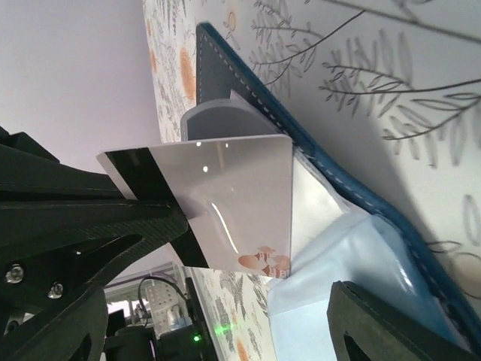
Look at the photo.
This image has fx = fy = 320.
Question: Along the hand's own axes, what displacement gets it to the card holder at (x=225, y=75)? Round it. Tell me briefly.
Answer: Roughly 0cm right, 6cm up and 3cm forward.

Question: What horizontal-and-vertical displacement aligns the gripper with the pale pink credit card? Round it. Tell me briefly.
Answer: Jog 0cm right and 3cm up.

